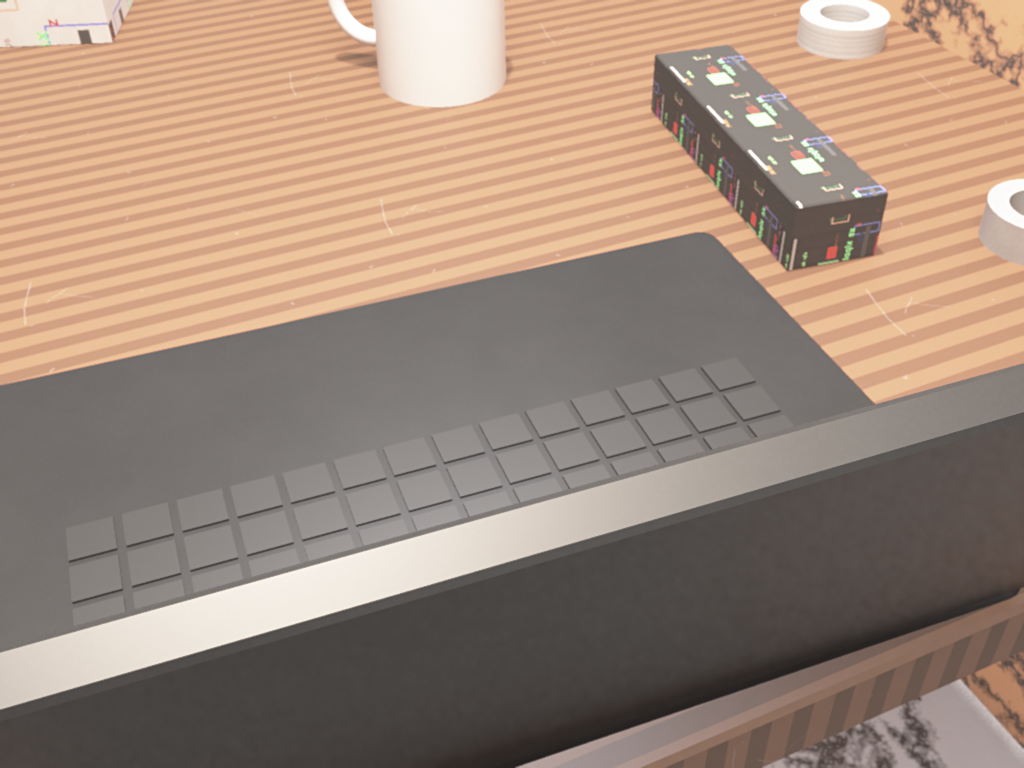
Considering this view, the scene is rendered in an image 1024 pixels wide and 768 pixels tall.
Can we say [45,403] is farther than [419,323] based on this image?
No

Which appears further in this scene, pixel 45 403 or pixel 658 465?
pixel 45 403

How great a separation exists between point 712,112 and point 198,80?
0.327 meters

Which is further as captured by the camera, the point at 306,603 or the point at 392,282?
the point at 392,282

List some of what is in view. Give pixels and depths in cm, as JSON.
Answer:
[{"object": "box", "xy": [768, 158], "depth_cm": 54.2}]

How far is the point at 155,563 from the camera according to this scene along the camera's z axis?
37.9 centimetres

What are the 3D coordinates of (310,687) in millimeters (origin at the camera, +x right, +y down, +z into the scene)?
(-28, 41, 154)

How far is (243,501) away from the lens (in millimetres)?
401

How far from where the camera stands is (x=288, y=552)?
382 millimetres

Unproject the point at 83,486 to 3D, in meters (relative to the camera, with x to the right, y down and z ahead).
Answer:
(-0.156, 0.037, 0.409)

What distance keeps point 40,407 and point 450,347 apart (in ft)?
0.538

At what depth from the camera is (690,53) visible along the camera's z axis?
2.091 ft

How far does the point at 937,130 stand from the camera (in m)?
0.636

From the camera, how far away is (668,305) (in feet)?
1.607

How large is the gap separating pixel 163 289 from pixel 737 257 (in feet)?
0.891

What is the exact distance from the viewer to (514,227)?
1.850 ft

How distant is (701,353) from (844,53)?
1.116 ft

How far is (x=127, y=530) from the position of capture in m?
0.391
